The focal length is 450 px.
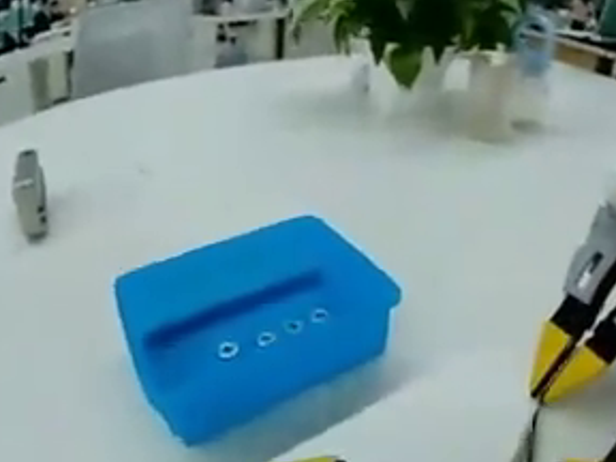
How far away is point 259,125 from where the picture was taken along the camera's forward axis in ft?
2.376

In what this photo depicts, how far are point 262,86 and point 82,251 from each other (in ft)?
2.035

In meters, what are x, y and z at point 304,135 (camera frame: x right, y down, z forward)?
(-0.009, -0.142, 0.677)

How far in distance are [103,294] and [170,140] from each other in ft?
1.217

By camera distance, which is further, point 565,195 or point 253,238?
point 565,195

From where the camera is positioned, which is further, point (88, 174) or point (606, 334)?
point (88, 174)

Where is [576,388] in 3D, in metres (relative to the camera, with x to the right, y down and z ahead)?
(0.177, 0.110, 0.254)

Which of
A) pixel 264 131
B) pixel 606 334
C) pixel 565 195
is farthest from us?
pixel 264 131

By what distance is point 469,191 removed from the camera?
1.669ft

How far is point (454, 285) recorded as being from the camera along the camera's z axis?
36.2cm

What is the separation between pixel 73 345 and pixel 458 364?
0.299m

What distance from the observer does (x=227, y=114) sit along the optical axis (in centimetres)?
78.6

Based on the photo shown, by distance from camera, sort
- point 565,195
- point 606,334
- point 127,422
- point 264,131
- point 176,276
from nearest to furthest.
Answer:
point 606,334 < point 127,422 < point 176,276 < point 565,195 < point 264,131

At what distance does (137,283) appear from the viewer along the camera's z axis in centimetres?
30.8

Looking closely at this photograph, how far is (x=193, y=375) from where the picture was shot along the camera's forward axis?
0.958 ft

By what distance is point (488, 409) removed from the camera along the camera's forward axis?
25.2 cm

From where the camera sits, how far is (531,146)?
646 millimetres

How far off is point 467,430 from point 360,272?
130 millimetres

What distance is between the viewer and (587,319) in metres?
0.235

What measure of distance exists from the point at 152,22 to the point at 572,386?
1.746 m

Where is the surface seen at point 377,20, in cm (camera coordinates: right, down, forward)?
(9.1, -33.4, 65.9)

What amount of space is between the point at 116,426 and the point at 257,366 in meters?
0.117
